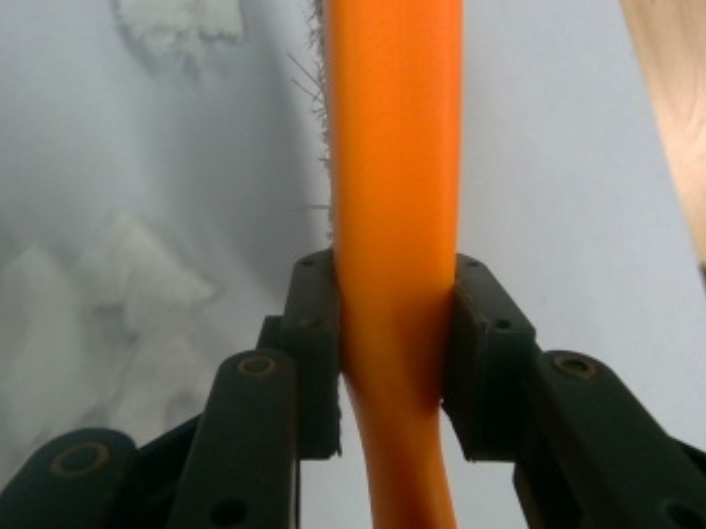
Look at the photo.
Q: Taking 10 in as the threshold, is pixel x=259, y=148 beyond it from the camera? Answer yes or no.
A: No.
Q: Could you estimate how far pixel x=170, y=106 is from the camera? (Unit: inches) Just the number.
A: 6.4
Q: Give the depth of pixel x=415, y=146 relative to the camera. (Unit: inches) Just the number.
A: 3.2
